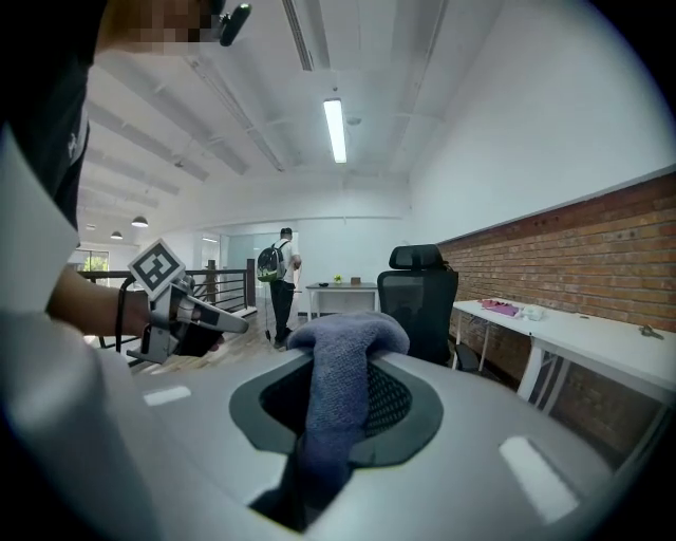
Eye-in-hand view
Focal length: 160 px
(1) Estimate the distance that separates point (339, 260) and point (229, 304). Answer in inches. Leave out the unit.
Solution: 106.7
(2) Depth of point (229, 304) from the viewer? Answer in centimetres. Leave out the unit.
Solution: 318.8
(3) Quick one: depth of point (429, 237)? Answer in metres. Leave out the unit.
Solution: 2.394
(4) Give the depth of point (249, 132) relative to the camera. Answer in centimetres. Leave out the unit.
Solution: 195.7
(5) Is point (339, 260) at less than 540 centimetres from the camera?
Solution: yes
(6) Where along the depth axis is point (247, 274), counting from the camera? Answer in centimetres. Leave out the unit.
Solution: 347.7
